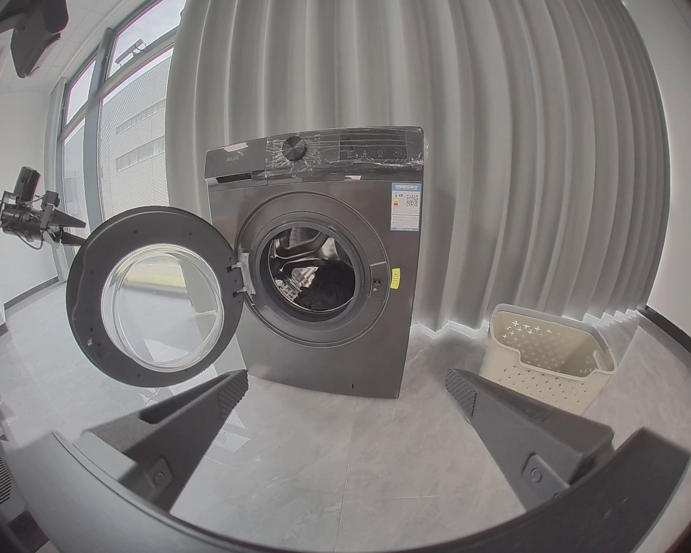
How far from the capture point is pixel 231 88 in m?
0.70

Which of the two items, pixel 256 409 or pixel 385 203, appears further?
pixel 256 409

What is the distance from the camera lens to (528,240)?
814 millimetres

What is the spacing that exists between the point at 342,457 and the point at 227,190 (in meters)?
0.82

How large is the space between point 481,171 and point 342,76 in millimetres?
739

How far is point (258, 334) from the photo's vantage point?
68.6 cm

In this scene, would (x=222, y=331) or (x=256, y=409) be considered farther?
(x=256, y=409)

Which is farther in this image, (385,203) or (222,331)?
(222,331)

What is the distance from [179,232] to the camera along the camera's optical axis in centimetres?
43.3

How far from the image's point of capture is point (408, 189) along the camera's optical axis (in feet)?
1.46

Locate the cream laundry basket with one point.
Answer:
(546, 355)

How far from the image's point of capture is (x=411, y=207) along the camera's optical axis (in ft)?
1.50

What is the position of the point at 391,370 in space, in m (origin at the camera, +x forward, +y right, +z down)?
(0.644, 0.143, 0.298)

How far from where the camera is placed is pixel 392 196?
1.495 feet

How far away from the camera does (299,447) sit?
0.54 m

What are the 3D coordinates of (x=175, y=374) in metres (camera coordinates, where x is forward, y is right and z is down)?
(0.433, -0.432, 0.256)

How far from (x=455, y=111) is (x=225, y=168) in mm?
873

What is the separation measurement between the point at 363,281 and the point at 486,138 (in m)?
0.84
